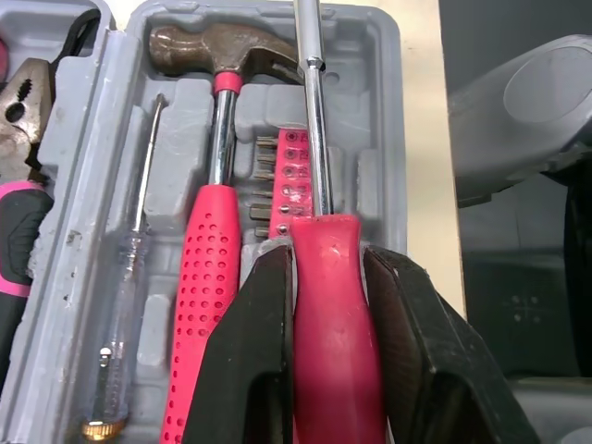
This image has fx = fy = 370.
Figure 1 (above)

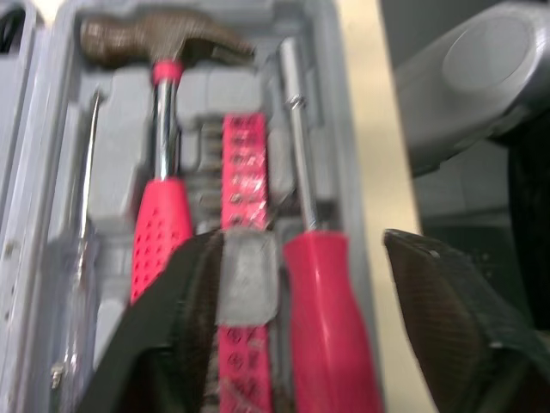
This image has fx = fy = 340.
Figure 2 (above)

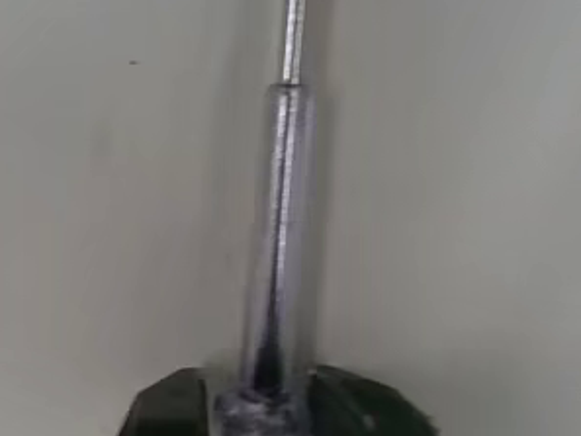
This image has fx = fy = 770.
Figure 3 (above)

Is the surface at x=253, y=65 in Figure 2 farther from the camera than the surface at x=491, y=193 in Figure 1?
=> Nope.
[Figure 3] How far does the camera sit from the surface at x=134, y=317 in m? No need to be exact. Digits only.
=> 0.10
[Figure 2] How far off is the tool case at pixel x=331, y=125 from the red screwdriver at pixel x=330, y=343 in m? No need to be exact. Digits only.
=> 0.08
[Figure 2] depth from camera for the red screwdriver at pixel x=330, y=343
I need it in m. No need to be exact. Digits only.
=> 0.09
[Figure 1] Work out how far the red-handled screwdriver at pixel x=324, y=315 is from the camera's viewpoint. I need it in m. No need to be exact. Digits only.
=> 0.08
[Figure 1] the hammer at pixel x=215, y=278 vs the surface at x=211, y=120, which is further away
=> surface at x=211, y=120
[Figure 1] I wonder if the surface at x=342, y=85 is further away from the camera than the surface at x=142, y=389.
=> Yep.
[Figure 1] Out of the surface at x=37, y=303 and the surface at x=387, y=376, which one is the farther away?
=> surface at x=37, y=303
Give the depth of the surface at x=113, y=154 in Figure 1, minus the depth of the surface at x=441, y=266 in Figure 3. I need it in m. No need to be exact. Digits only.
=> 0.04
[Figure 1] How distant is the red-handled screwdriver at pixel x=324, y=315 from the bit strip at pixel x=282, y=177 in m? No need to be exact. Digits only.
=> 0.08
